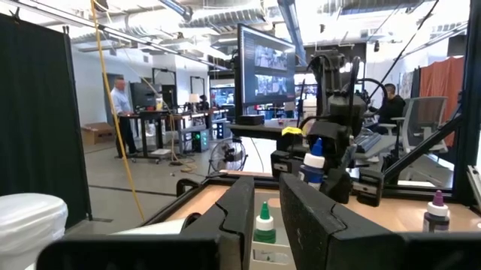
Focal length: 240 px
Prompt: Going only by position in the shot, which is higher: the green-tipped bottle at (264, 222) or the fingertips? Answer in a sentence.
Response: The fingertips are higher in the shot.

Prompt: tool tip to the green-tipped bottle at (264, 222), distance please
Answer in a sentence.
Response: Measured at the fingertips, my distance to the green-tipped bottle at (264, 222) is 9.9 inches.

